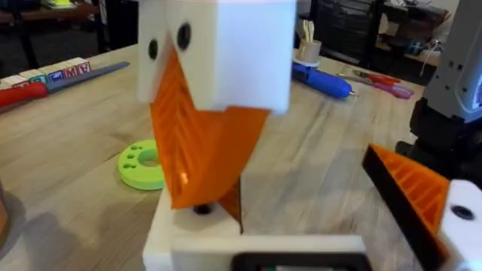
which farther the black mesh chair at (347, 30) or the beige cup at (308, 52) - the black mesh chair
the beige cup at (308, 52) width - 5 centimetres
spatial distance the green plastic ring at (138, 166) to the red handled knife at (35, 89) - 28 centimetres
